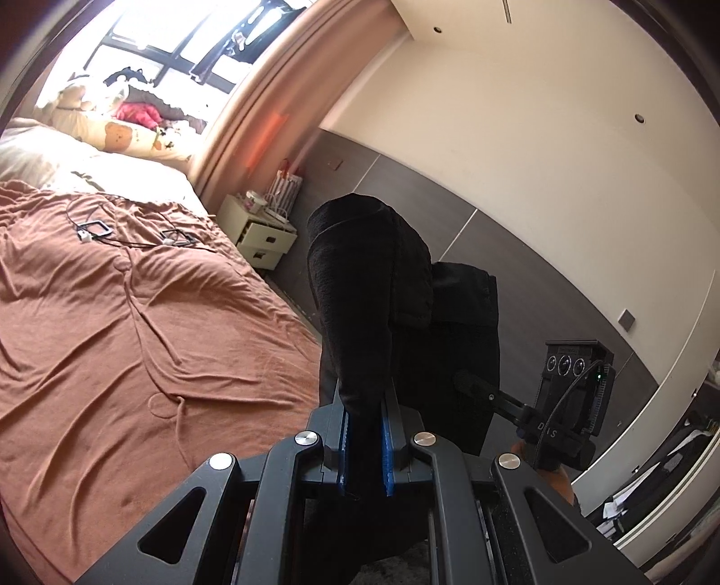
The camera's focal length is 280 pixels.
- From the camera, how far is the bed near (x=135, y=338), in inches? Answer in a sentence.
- The bed near (x=135, y=338) is at a depth of 14.6 inches.
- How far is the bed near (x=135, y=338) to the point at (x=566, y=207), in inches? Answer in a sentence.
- The point at (x=566, y=207) lies at a distance from the bed near (x=135, y=338) of about 68.2 inches.
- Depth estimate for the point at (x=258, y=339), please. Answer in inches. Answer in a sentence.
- Measured from the camera, the point at (x=258, y=339) is 23.9 inches away.
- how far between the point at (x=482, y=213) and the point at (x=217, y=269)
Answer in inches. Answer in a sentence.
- A string stretched from the point at (x=482, y=213) to the point at (x=217, y=269) would measure 49.0 inches.
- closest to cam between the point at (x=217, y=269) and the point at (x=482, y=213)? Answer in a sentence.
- In the depth comparison of the point at (x=217, y=269) and the point at (x=482, y=213), the closer one is the point at (x=217, y=269).
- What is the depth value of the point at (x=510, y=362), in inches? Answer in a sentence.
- In this image, the depth of the point at (x=510, y=362) is roughly 47.9 inches.
